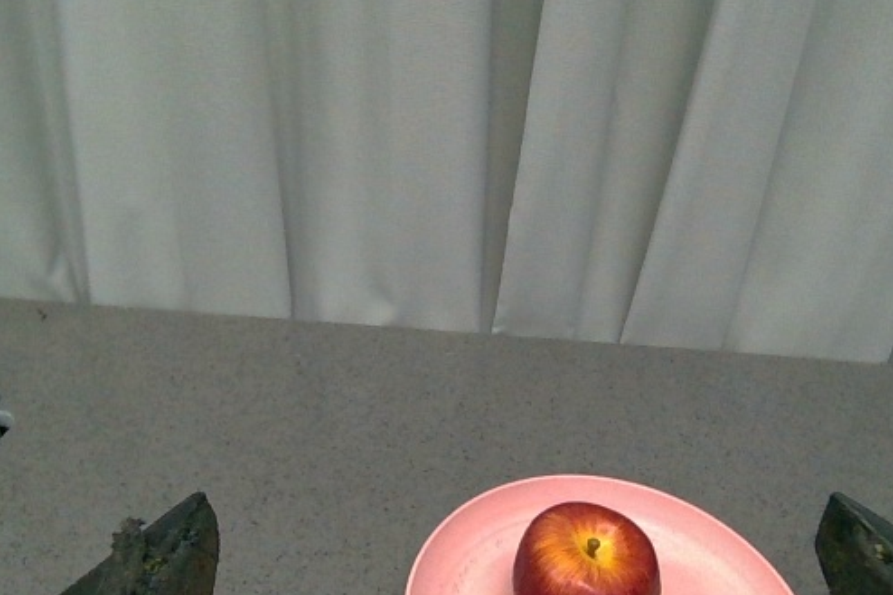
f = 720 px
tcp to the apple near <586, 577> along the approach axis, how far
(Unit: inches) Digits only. 7.3
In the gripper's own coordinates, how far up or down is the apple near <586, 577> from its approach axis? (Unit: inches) down: 7.8
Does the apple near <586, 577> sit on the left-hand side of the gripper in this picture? No.
